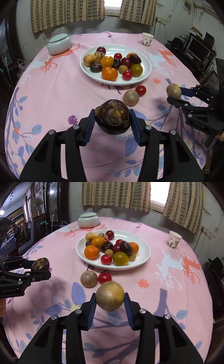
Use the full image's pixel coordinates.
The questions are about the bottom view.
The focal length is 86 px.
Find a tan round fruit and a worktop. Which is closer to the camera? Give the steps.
Tan round fruit: at (110, 295), depth ≈ 10.1 cm
Worktop: at (160, 294), depth ≈ 19.2 cm
Depths: 10.1 < 19.2
Answer: tan round fruit
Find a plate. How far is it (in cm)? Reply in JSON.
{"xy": [145, 254], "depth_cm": 26.6}
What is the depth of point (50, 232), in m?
1.270
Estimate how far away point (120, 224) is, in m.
0.487
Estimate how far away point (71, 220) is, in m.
1.254
